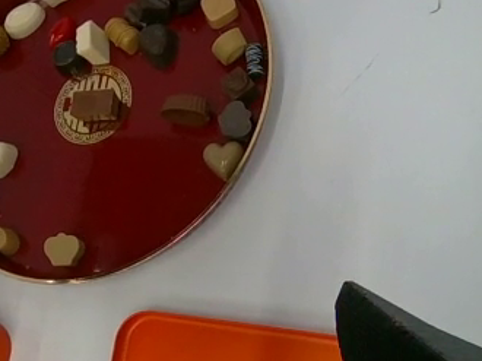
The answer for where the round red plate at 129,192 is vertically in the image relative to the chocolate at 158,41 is down.
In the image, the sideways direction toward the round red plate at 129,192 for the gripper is left.
